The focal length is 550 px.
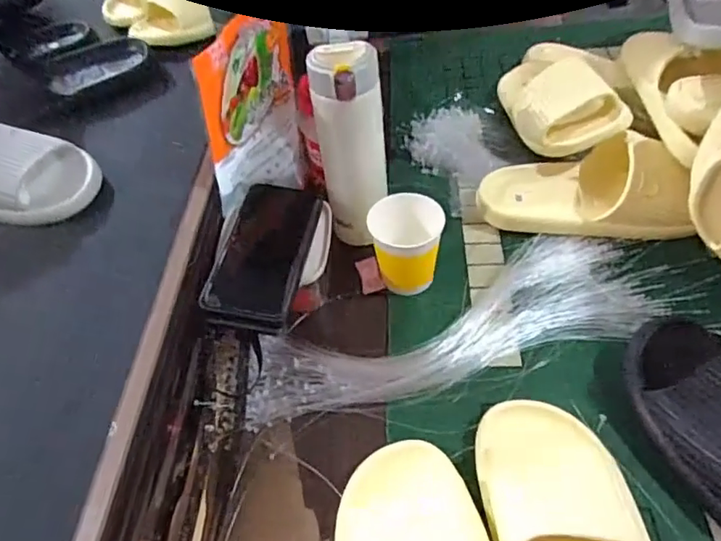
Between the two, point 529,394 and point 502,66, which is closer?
point 529,394

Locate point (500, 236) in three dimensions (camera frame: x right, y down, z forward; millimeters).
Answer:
(153, -38, 602)

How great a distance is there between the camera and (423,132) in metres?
0.688

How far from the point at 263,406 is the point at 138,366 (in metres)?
0.120

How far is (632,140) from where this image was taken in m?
0.561

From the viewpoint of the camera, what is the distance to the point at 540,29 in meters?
0.902

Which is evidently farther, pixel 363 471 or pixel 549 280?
pixel 549 280

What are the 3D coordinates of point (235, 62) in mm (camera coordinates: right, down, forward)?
(-115, -191, 506)

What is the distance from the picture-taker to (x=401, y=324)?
0.536 meters

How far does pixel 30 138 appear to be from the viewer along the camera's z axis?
54.2 centimetres

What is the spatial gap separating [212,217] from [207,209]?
1.0 centimetres

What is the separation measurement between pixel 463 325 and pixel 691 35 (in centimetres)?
39.2

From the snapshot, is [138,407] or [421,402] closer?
[138,407]

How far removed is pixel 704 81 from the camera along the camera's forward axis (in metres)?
0.569

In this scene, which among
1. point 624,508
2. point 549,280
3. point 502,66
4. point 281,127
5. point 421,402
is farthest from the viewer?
point 502,66

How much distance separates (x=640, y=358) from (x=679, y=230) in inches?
6.24

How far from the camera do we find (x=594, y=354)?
500 millimetres

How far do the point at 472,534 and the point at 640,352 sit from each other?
0.690 feet

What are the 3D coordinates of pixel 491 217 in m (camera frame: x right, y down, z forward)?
(0.141, -0.057, 0.594)

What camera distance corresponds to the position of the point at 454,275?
56.4 cm

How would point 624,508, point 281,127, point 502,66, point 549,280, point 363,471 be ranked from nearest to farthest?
point 624,508, point 363,471, point 549,280, point 281,127, point 502,66

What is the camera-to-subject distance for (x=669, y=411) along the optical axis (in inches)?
16.66

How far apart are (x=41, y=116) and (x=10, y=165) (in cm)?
15.5
